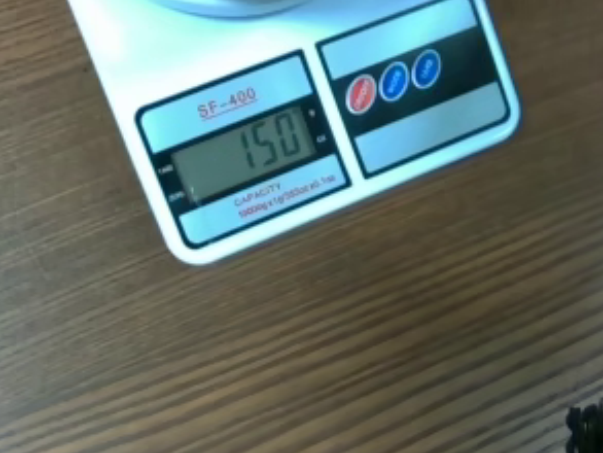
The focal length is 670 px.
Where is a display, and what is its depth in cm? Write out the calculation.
Pixel: (260, 147)
Endpoints: (182, 179), (308, 128)
Span in the image = sqrt((308 - 182)^2 + (179 - 128)^2) = 136 px
Real span ≈ 5.1 cm
Depth = focal length * real span / span in the image = 670 * 5.1 / 136 = 25.1 cm
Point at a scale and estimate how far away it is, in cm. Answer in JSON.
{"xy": [295, 97], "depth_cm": 25.3}
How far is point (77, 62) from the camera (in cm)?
26.1
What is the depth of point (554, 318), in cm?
28.5
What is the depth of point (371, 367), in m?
0.271
